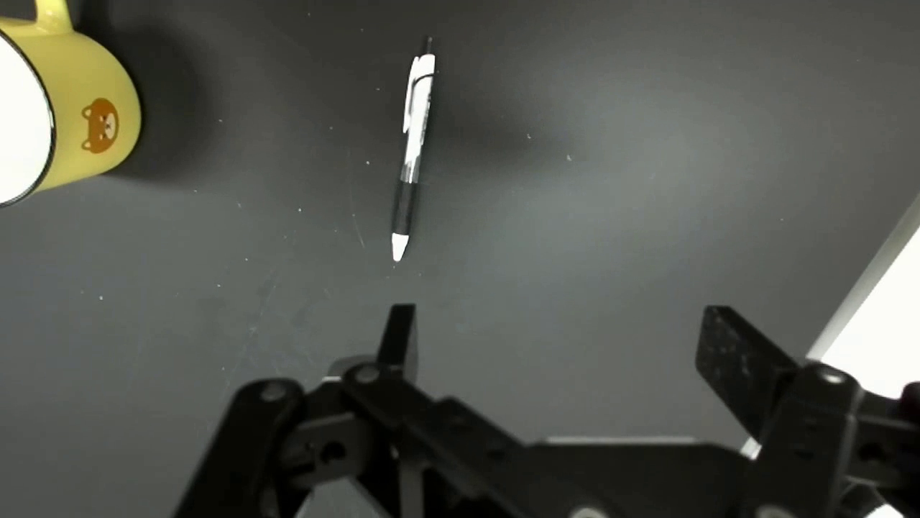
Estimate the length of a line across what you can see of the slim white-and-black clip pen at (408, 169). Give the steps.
Real span ≈ 14.3 cm
Edges: (395, 262), (427, 37)
Apparent span = √((427 − 395)² + (262 − 37)²) = 227 px
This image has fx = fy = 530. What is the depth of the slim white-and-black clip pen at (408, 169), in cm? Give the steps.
Depth = focal length × real span / apparent span = 530 × 14.3 / 227 = 33.4 cm
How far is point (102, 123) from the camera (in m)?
0.288
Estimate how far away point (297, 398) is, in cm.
10.6
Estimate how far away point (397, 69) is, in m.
0.324
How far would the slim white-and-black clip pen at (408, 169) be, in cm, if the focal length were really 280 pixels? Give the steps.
Depth = focal length × real span / apparent span = 280 × 14.3 / 227 = 17.6 cm
